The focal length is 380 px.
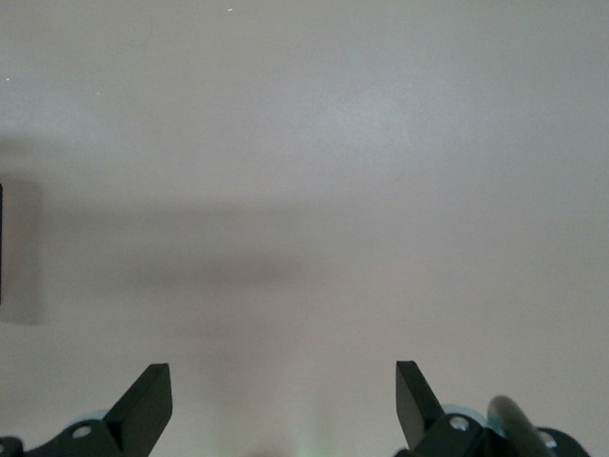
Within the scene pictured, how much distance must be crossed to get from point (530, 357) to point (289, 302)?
0.438 m

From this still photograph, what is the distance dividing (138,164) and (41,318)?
0.329 metres

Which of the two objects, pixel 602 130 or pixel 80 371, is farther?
pixel 80 371

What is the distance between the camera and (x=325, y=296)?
0.651 m

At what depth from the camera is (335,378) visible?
26.78 inches

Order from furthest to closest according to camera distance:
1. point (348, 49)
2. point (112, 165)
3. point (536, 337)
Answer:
1. point (536, 337)
2. point (112, 165)
3. point (348, 49)

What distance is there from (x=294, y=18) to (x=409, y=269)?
0.435 meters

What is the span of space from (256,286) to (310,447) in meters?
0.330

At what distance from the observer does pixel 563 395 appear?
0.678 meters

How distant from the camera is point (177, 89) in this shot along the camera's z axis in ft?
1.947

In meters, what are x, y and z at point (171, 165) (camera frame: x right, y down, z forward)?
(-0.213, -0.101, 0.616)

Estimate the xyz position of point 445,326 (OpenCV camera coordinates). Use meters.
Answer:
(0.244, 0.171, 0.658)

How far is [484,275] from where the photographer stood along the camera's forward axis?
0.640 m

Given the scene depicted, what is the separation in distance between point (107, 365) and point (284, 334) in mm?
325

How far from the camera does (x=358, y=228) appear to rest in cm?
62.9

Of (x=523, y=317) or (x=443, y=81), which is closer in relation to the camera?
(x=443, y=81)

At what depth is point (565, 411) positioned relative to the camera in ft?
2.244

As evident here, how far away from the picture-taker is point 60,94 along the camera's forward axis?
1.961 ft

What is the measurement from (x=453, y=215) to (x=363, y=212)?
148mm

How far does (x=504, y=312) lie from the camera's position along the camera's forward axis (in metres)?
0.651

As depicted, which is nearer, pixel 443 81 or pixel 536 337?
pixel 443 81

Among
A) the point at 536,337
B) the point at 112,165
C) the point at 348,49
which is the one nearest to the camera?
the point at 348,49

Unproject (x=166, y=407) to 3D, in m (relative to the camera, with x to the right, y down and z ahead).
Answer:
(-0.053, 0.069, 0.148)
